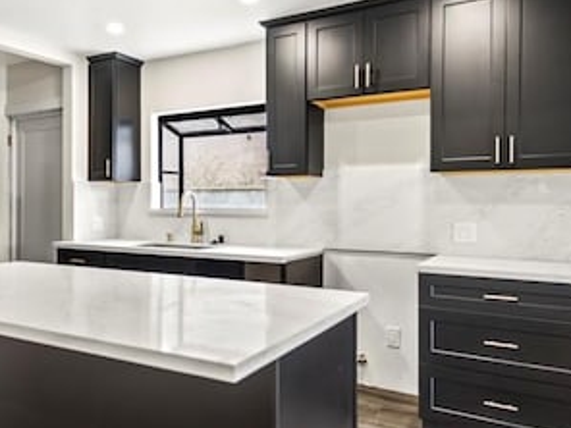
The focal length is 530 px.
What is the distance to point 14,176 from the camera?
16.7 ft

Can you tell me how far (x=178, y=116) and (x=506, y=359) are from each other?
308cm

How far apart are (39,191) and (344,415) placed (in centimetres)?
411

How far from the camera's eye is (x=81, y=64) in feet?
14.4

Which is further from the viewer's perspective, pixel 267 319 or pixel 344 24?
pixel 344 24

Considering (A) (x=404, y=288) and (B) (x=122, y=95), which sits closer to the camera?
(A) (x=404, y=288)

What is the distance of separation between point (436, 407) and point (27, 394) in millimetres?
2023

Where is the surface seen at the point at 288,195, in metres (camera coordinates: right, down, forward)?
(0.01, -0.15, 3.96)

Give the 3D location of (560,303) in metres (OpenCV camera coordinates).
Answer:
(1.27, 0.41, 2.62)

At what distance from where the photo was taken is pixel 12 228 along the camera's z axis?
514cm

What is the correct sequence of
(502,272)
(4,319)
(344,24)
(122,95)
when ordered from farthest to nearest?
1. (122,95)
2. (344,24)
3. (502,272)
4. (4,319)

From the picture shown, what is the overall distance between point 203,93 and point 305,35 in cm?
116

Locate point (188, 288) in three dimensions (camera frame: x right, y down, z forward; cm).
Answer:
(-39, 29, 206)

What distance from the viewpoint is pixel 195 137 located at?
441 centimetres

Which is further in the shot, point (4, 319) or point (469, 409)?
point (469, 409)

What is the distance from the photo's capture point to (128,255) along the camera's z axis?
12.9ft

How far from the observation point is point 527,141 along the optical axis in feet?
9.53

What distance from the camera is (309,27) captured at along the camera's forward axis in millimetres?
3470

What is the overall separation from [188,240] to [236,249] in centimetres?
68

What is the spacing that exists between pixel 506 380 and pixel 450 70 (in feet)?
5.49

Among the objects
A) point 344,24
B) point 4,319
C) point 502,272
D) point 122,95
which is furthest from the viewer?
point 122,95

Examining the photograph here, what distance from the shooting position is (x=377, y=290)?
3667 millimetres

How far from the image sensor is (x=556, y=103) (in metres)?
2.84
